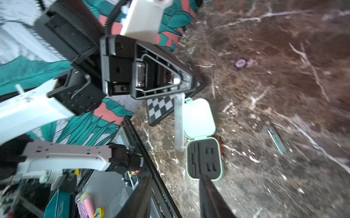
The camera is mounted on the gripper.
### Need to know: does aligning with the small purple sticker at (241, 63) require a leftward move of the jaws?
nope

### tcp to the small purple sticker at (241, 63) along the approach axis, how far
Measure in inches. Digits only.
14.0

